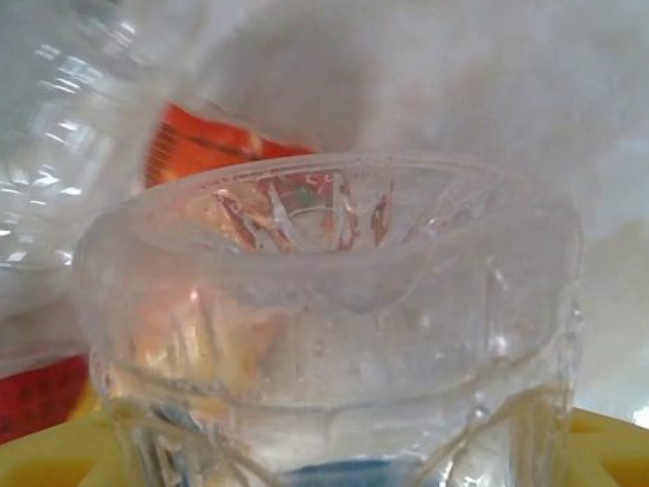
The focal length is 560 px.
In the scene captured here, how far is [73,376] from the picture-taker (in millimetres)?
242

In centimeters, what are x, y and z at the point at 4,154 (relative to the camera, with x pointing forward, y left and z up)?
(19.3, 11.0, 3.1)

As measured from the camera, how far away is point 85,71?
17.4cm

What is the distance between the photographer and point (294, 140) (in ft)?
0.725

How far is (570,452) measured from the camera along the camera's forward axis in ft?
0.231

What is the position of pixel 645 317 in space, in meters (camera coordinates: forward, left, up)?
(0.181, -0.108, -0.025)

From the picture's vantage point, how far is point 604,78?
7.17 inches

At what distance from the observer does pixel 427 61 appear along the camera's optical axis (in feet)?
0.662

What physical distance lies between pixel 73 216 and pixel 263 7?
11.0 cm

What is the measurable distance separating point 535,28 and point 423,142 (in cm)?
5.6

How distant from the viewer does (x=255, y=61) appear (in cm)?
22.5

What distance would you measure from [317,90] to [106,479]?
17.5cm

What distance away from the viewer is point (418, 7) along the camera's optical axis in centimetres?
20.2

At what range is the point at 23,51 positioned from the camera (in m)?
0.180

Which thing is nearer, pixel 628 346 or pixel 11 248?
pixel 628 346

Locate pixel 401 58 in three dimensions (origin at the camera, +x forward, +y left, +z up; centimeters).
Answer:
(20.5, -2.9, 7.0)

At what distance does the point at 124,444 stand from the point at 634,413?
0.173 metres

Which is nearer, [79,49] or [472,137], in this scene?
[79,49]

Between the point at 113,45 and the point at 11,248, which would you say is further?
the point at 11,248

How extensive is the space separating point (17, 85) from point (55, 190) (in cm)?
3.7

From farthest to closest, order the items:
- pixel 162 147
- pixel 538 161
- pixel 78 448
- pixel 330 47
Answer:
pixel 330 47 → pixel 538 161 → pixel 162 147 → pixel 78 448

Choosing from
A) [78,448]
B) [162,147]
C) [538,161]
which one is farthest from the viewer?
[538,161]

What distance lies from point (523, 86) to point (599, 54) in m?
0.027
